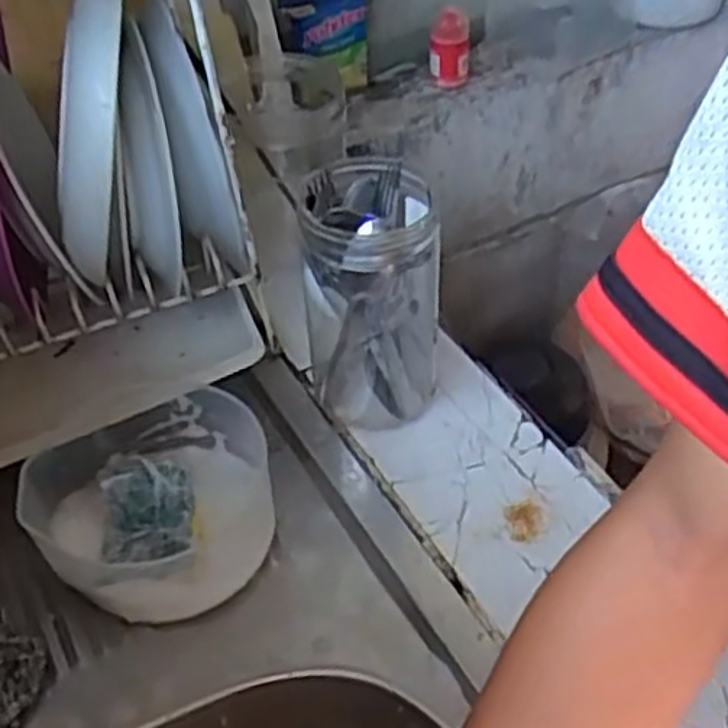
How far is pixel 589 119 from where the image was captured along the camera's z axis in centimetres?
113.8

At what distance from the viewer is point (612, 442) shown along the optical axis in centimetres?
103.4

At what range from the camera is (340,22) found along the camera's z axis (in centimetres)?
97.2

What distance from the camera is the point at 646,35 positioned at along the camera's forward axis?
1111 mm

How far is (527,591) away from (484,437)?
127 mm

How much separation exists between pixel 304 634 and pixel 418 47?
76.7 cm

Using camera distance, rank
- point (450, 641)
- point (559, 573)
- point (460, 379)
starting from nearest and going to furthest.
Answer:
1. point (559, 573)
2. point (450, 641)
3. point (460, 379)

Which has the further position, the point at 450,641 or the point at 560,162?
the point at 560,162

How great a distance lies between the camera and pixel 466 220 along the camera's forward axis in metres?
1.148

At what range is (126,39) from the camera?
55.7cm

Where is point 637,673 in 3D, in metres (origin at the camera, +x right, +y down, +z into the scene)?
(0.112, 0.127, 0.377)

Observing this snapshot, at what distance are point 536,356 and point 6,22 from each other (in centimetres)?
55.8

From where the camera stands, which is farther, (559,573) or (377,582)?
(377,582)

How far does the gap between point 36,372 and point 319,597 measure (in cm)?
28.1

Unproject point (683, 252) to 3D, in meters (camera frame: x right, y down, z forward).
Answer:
(0.105, -0.036, 0.303)

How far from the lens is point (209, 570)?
0.569 metres

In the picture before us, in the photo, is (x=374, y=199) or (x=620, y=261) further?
(x=374, y=199)

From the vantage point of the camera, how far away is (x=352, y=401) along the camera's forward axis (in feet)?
2.194

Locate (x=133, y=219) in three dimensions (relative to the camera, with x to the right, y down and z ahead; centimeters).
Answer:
(-15.9, -10.0, 64.2)

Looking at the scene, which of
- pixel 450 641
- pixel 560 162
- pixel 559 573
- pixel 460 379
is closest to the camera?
pixel 559 573

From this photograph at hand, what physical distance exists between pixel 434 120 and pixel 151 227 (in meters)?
0.466

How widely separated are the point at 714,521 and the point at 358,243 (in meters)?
0.269

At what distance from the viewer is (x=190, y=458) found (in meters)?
0.650
